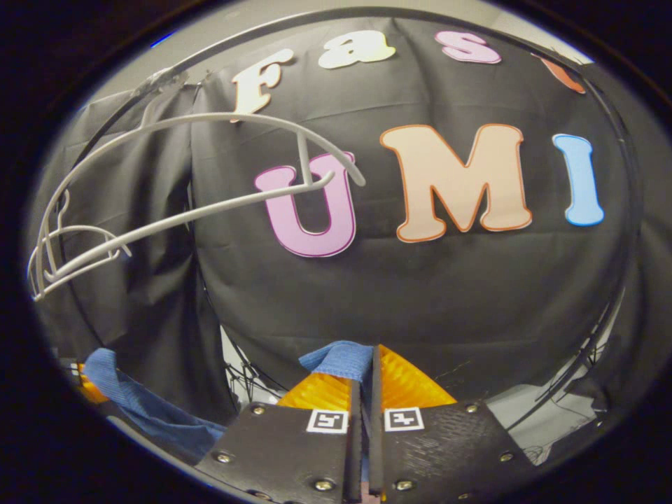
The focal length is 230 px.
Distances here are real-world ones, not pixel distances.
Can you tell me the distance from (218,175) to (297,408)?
2.583 feet

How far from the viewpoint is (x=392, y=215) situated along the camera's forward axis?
49.5 centimetres

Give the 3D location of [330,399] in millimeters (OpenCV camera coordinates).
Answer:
(-5, 70, 75)

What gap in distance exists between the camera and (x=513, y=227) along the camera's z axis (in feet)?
1.335

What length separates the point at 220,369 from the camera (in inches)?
26.96

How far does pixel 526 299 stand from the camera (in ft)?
1.381

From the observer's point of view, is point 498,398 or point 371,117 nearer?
point 371,117

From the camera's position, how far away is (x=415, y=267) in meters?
0.505

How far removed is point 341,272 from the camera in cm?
56.4

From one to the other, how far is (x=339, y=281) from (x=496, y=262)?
0.402 metres

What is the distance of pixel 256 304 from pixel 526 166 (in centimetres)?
87.5

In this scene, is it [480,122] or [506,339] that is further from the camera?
[506,339]

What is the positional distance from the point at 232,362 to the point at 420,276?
3.043 feet

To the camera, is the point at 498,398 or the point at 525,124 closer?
the point at 525,124

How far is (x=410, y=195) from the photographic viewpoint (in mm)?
466

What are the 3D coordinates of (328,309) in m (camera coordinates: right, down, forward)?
(-0.023, 0.179, 0.594)

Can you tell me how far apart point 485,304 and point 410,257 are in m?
0.248

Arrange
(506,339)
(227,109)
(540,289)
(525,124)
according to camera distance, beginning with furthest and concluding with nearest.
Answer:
(227,109) → (506,339) → (540,289) → (525,124)

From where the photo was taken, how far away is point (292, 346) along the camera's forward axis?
25.75 inches

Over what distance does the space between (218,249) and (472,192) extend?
75.8cm

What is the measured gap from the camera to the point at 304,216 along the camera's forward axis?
1.883 ft

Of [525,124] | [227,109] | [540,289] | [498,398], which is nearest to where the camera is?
[525,124]

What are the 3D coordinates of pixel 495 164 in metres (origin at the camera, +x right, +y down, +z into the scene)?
(0.356, -0.235, 0.380)
